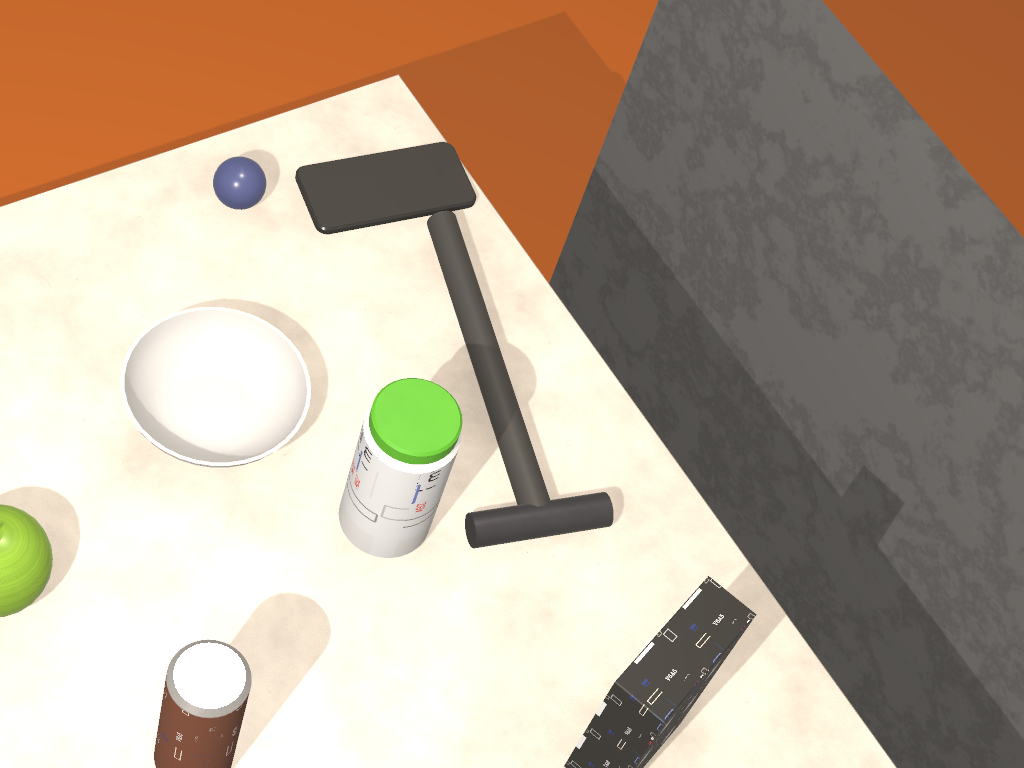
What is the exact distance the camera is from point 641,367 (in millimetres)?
2159

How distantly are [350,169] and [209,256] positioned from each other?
0.148 meters

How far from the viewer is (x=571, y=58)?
8.583ft

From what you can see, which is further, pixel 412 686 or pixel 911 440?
pixel 911 440

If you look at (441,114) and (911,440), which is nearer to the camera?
(911,440)

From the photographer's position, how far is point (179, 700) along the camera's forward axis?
1216 millimetres

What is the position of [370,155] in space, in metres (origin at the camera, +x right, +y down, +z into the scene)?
(-0.119, -0.192, 1.648)

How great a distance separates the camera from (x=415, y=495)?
4.499 feet

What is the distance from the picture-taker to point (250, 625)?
1399mm

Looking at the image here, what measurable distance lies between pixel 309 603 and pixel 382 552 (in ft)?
0.214

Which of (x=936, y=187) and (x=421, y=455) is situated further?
(x=936, y=187)

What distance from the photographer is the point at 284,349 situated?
1500 millimetres

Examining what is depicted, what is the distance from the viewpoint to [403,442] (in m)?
1.333

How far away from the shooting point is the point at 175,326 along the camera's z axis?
1.492 meters

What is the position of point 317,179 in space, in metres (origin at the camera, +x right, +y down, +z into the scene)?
(-0.160, -0.169, 1.622)

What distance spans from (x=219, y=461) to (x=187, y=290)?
16.7cm

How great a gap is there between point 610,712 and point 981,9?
1857 mm

